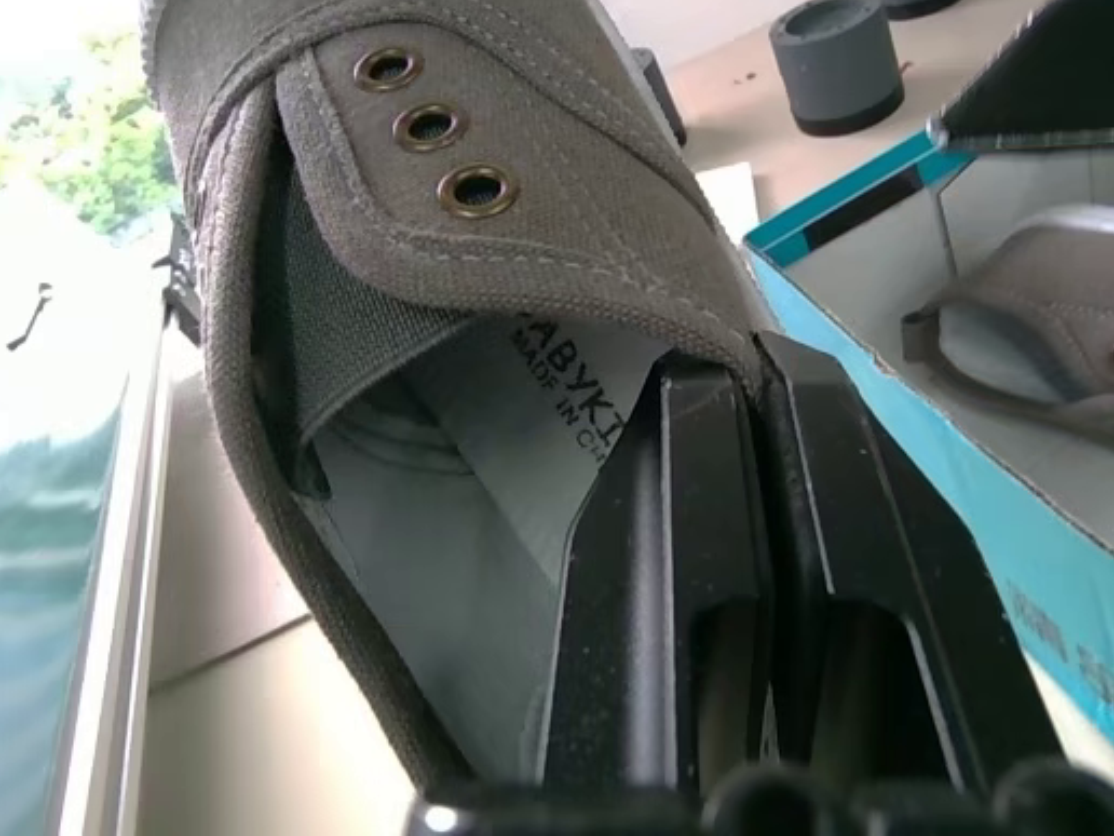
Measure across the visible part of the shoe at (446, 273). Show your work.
Physical span ≈ 6.0 cm
Endpoints: (209, 396), (677, 154)
Apparent span = sqrt((677 - 209)^2 + (396 - 154)^2) = 527 px
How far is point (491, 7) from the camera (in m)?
0.106
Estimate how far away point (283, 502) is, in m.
0.085
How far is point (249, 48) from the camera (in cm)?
9.8
